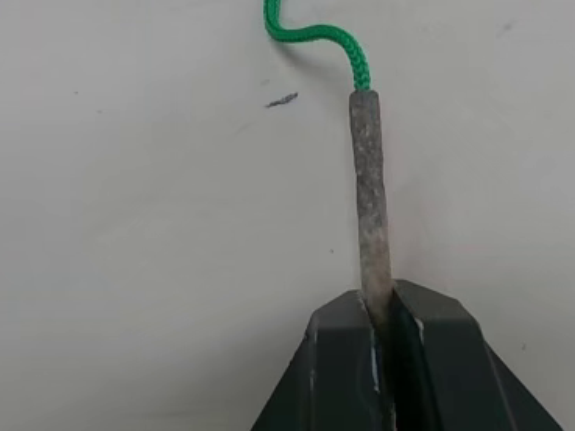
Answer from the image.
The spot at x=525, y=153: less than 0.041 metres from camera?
No
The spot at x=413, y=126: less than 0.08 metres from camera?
No
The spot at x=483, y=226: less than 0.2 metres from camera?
Yes
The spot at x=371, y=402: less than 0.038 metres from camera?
No
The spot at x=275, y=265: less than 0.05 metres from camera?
No
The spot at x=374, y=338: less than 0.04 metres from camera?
No
